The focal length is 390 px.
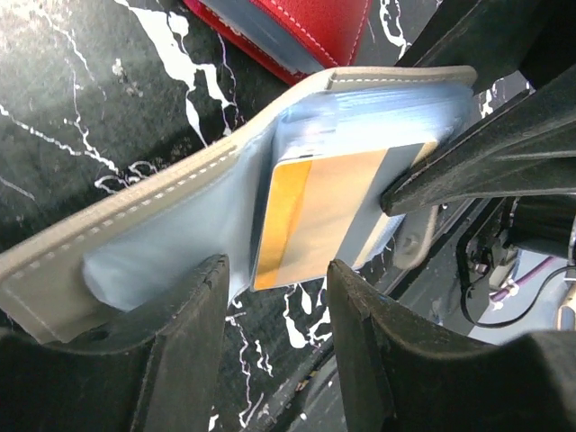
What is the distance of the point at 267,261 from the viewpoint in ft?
0.486

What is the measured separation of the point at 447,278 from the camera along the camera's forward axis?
345mm

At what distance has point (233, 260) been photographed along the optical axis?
0.146 m

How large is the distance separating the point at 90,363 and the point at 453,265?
0.350 meters

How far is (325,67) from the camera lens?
0.151m

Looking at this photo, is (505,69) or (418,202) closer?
(418,202)

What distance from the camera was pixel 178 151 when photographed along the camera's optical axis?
0.495ft

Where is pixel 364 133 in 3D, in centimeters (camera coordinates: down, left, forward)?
(-2.4, -2.3, 11.6)

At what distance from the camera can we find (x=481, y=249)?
1.197 ft

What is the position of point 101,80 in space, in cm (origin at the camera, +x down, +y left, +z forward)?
(-4.5, 6.2, 12.8)

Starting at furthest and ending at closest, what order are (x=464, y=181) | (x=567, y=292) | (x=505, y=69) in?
(x=567, y=292) → (x=505, y=69) → (x=464, y=181)

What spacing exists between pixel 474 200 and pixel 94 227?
13.15 inches

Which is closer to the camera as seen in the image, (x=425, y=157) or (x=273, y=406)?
(x=425, y=157)

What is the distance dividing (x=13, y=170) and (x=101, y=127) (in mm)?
30

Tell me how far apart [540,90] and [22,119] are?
150mm

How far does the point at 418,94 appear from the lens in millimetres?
123

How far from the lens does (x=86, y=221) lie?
0.098 meters

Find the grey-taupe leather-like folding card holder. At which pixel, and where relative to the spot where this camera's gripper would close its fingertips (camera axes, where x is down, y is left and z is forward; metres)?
(150, 229), offset (-0.015, 0.036, -0.036)
